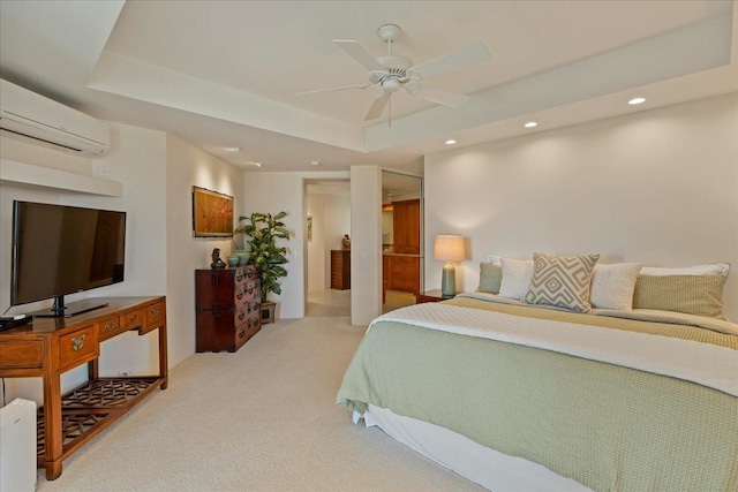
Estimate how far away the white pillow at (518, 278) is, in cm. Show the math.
Endpoints: (516, 258), (516, 299)
Physical size: about 36.5 cm
Size in pixels = 299 - 258 = 41 px
Focal length: about 340 px
Distance from the camera = focal length * physical size / size in pixels = 340 * 36.5 / 41 = 302.7 cm
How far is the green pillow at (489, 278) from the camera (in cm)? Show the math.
Endpoints: (489, 262), (489, 293)
Physical size: about 30.1 cm
Size in pixels = 293 - 262 = 31 px
Distance from the camera = focal length * physical size / size in pixels = 340 * 30.1 / 31 = 330.1 cm
